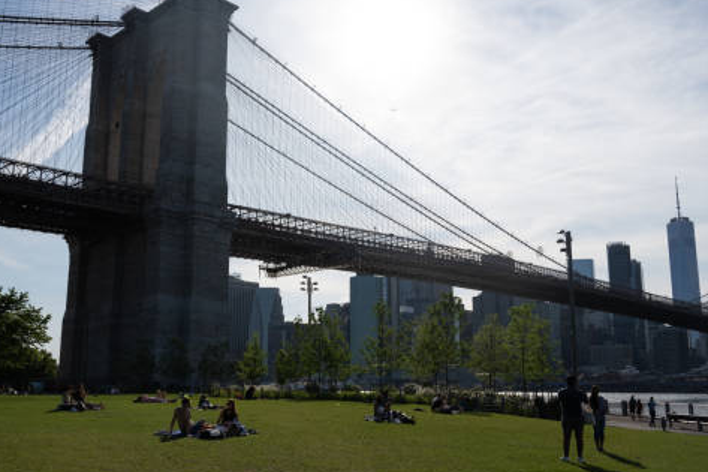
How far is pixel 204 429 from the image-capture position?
16005 mm

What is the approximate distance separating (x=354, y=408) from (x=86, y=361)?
106 ft

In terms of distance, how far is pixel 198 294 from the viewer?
162 feet

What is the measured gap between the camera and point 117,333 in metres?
51.7

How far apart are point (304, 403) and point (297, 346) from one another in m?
21.1

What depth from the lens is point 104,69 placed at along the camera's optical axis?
62282 millimetres

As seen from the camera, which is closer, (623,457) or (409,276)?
(623,457)

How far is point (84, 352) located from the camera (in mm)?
54810

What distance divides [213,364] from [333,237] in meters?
19.7

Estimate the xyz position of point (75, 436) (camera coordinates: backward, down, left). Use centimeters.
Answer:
(-1505, 483, 671)

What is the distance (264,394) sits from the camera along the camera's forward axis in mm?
41909

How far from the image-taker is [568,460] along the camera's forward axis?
13.3 m

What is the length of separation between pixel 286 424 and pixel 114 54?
53.9 metres

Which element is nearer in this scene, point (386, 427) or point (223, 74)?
point (386, 427)

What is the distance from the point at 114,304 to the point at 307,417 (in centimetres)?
3405

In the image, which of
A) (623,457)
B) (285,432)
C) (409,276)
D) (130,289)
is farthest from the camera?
(409,276)

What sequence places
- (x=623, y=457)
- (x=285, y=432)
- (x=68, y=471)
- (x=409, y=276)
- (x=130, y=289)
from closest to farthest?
(x=68, y=471) < (x=623, y=457) < (x=285, y=432) < (x=130, y=289) < (x=409, y=276)

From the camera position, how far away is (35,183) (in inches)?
1788

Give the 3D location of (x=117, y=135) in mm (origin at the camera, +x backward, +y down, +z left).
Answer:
(-61937, -9824, 23205)

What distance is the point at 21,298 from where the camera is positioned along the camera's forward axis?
4890 centimetres

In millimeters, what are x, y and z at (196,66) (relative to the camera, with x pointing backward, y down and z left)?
(-53313, -14172, 13197)

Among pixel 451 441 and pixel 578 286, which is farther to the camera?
pixel 578 286

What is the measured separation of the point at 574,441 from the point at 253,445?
28.7ft
